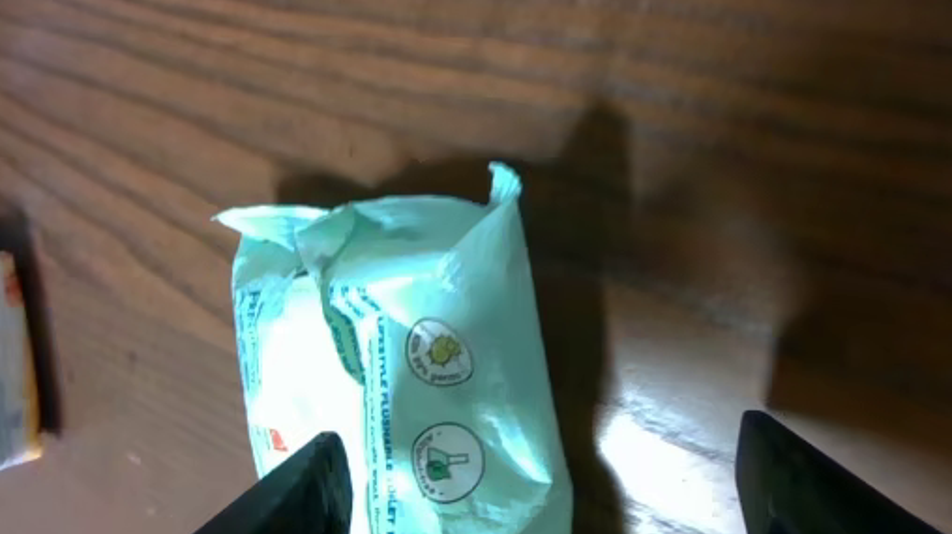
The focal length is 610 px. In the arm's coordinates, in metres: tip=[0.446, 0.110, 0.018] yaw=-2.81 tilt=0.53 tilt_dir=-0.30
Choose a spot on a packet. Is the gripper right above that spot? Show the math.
Packet: pixel (392, 351)
Going straight down, the gripper lands at: (539, 461)
Offset right in the image ≈ -0.020 m
Offset up in the image ≈ 0.019 m
Image right, in the arm's axes = (cos(yaw), sin(yaw)) = (cos(-2.81), sin(-2.81)) = (-0.946, -0.326)
Image up, in the arm's axes = (-sin(yaw), cos(yaw)) = (0.326, -0.946)
Move = offset right × image right + offset up × image up = -0.020 × (-0.946, -0.326) + 0.019 × (0.326, -0.946) = (0.025, -0.011) m
New position = tip + move = (0.446, 0.110) + (0.025, -0.011) = (0.471, 0.099) m
Distance to move = √(0.025² + (-0.011)²) = 0.027 m
Lined up (within 0.02 m)? 0.027 ≥ 0.02, so no
